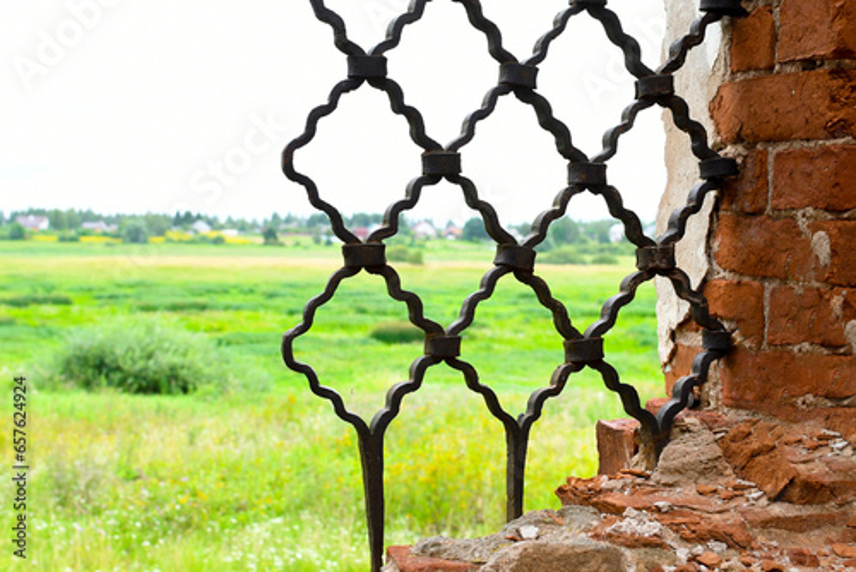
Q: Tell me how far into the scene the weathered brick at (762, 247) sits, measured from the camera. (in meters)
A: 1.4
